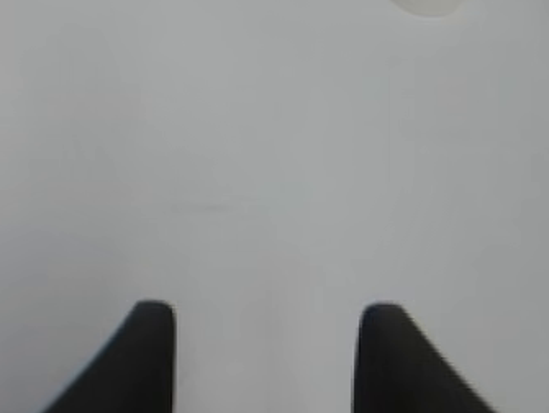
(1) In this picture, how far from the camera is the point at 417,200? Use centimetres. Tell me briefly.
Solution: Approximately 42.5 centimetres.
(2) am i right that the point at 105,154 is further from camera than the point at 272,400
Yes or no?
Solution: Yes.
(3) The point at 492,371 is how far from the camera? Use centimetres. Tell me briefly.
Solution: That's 37.7 centimetres.
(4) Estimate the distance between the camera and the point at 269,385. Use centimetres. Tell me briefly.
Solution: I'd estimate 36.4 centimetres.
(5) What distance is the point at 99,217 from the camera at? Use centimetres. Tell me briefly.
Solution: 40.3 centimetres, roughly.
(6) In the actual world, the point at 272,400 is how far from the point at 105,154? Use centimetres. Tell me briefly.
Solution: I get 15.5 centimetres.
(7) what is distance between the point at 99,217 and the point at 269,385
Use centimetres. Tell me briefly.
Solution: Estimated: 11.9 centimetres.
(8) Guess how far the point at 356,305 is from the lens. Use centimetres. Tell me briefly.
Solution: Roughly 38.9 centimetres.
